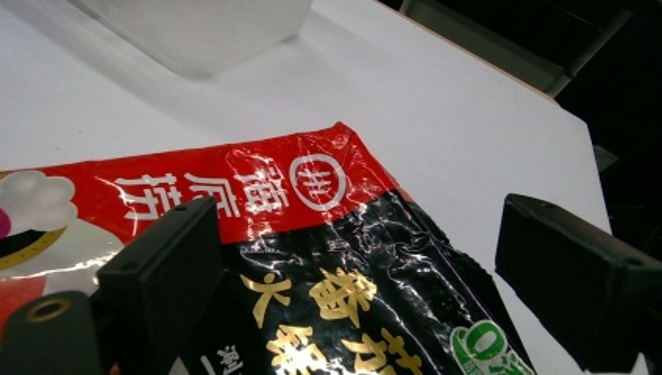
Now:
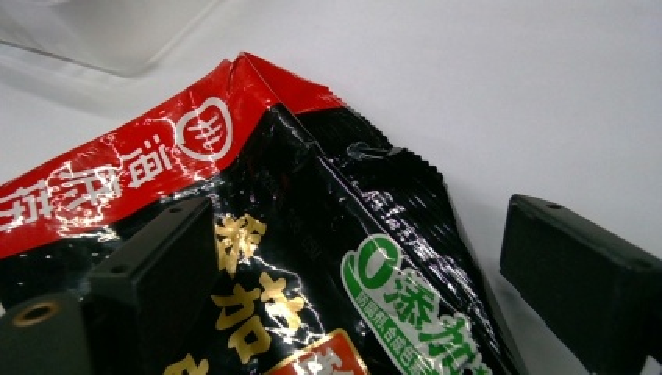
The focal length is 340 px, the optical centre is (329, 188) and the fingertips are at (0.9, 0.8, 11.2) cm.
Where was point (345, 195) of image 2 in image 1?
[458, 284]
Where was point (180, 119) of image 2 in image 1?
[292, 161]
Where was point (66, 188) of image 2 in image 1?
[193, 191]
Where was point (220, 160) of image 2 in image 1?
[325, 212]
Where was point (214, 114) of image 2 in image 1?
[325, 170]
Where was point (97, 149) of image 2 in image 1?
[212, 159]
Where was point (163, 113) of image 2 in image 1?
[272, 148]
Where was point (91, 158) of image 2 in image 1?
[208, 167]
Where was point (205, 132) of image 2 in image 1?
[312, 181]
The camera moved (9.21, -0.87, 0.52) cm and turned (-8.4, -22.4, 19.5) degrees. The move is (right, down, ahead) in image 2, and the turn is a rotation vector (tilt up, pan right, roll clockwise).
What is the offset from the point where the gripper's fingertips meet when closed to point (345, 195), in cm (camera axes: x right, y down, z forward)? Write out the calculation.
Same point in image 1: (458, 284)
Lens distortion: small
Without the rotation = (458, 284) rotated by (8.4, 22.4, -19.5) degrees = (665, 165)
Disparity in x = 665 - 345 = 320 px
Pixels from centre = 665 - 329 = 336 px
Depth = (focal length * move right - pixels from centre * move ahead) / disparity = (340 * 9.21 - 336 * 0.52) / 320 = (3131.4 - 174.72) / 320 = 2956.68 / 320 = 9.2 cm
Right of the camera = (x - centre x) * depth / focal length = (345 - 329) * 9.2 / 340 = 0.4 cm
Down from the camera = (y - centre y) * depth / focal length = (195 - 188) * 9.2 / 340 = 0.2 cm
Offset = (right, down, depth) - fingertips = (0.4, 0.2, 9.2) - (0.9, 0.8, 11.2) = (-0.5, -0.6, -2.0) cm
Would the fingertips close on that exact spot? maybe
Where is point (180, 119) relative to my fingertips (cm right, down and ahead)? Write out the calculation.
Same point in image 1: (292, 161)
Lens distortion: small
Without the rotation = (292, 161) rotated by (8.4, 22.4, -19.5) degrees = (410, 100)
Disparity in x = 410 - 180 = 230 px
Pixels from centre = 410 - 329 = 81 px
Depth = (focal length * move right - pixels from centre * move ahead) / disparity = (340 * 9.21 - 81 * 0.52) / 230 = (3131.4 - 42.12) / 230 = 3089.28 / 230 = 13.4 cm
Right of the camera = (x - centre x) * depth / focal length = (180 - 329) * 13.4 / 340 = -5.9 cm
Down from the camera = (y - centre y) * depth / focal length = (119 - 188) * 13.4 / 340 = -2.7 cm
Offset = (right, down, depth) - fingertips = (-5.9, -2.7, 13.4) - (0.9, 0.8, 11.2) = (-6.8, -3.5, 2.2) cm
Would the fingertips close on that exact spot? no
